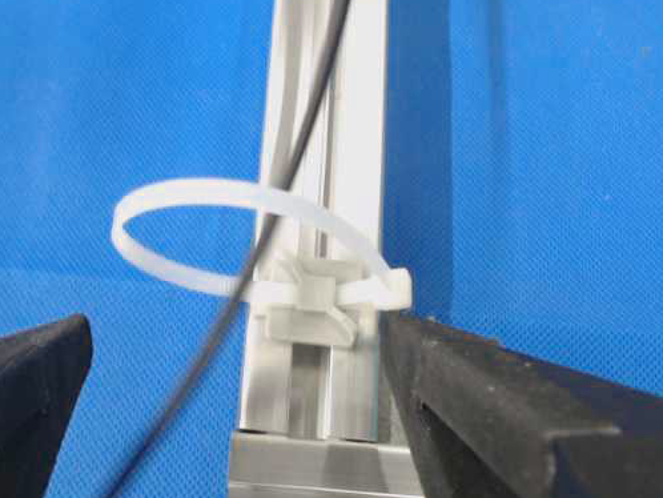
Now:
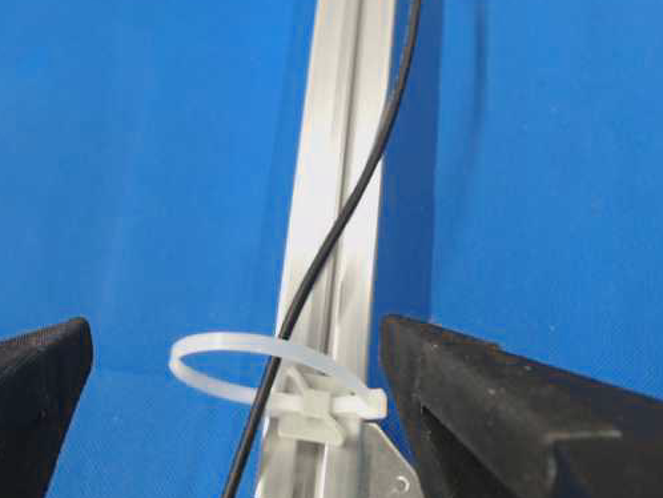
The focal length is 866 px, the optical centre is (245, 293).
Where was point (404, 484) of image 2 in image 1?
hidden
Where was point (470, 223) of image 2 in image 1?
[496, 73]
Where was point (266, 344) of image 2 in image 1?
[250, 195]
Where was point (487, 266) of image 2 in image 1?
[521, 126]
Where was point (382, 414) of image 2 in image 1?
[407, 304]
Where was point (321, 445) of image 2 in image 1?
[325, 348]
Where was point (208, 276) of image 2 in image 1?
[167, 150]
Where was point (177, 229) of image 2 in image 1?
[126, 94]
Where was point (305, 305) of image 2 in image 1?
[295, 170]
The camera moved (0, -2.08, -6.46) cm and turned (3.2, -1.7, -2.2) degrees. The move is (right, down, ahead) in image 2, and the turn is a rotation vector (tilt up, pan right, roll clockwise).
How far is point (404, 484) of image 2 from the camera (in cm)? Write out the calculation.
In image 1: hidden, so can't triangulate
Depth by eye ≈ 25.0 cm
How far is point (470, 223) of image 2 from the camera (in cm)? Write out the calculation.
In image 1: (496, 73)
Lens distortion: small
Without the rotation = (496, 73) rotated by (-3.2, 1.7, 2.2) degrees = (528, 132)
Disparity in y = 132 − 223 = -91 px
Pixels from centre = 132 − 293 = -161 px
Depth = (focal length × move down − pixels from centre × move ahead) ÷ disparity = (866 × (-2.08) − (-161) × (-6.46)) ÷ (-91) = (-1801.28 − 1040.06) ÷ (-91) = -2841.34 ÷ (-91) = 31.2 cm
